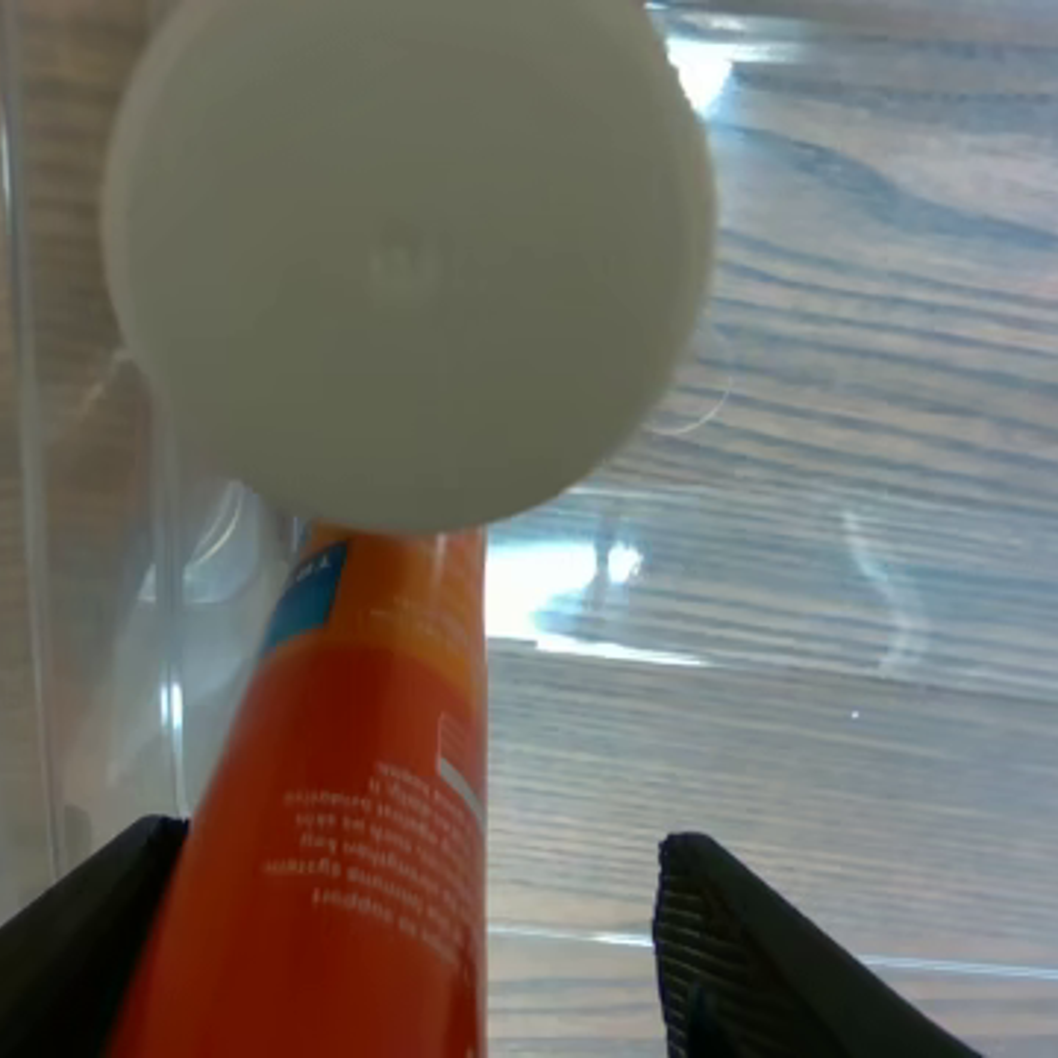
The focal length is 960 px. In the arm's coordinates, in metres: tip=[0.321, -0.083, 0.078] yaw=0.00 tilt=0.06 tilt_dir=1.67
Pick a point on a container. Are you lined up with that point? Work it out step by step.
Container: pixel (924, 627)
Spot straight below the gripper: (420, 533)
Error right in the picture ≈ 0.097 m
Error up in the picture ≈ -0.019 m
Picture right, in the arm's axes = (cos(yaw), sin(yaw)) = (cos(0.00), sin(0.00)) = (1.000, 0.000)
Picture up, in the arm's axes = (-sin(yaw), cos(yaw)) = (0.000, 1.000)
Move = error right * picture right + error up * picture up = 0.097 * (1.000, 0.000) + (-0.019) * (0.000, 1.000) = (0.097, -0.019) m
Goal = tip + move = (0.321, -0.083) + (0.097, -0.019) = (0.418, -0.102) m
Distance to move = sqrt(0.097^2 + (-0.019)^2) = 0.099 m
Lined up (within 0.02 m)? 0.099 >= 0.02, so no
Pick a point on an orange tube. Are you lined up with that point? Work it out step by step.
Orange tube: pixel (315, 938)
Spot straight below the gripper: (420, 533)
Error right in the picture ≈ -0.006 m
Error up in the picture ≈ 0.015 m (measured parallel to the ground, though from here the point appears below the landing spot)
Picture right, in the arm's axes = (cos(yaw), sin(yaw)) = (cos(0.00), sin(0.00)) = (1.000, 0.000)
Picture up, in the arm's axes = (-sin(yaw), cos(yaw)) = (0.000, 1.000)
Move = error right * picture right + error up * picture up = -0.006 * (1.000, 0.000) + 0.015 * (0.000, 1.000) = (-0.006, 0.015) m
Goal = tip + move = (0.321, -0.083) + (-0.006, 0.015) = (0.315, -0.068) m
Distance to move = sqrt((-0.006)^2 + 0.015^2) = 0.016 m
Lined up (within 0.02 m)? 0.016 < 0.02, so yes
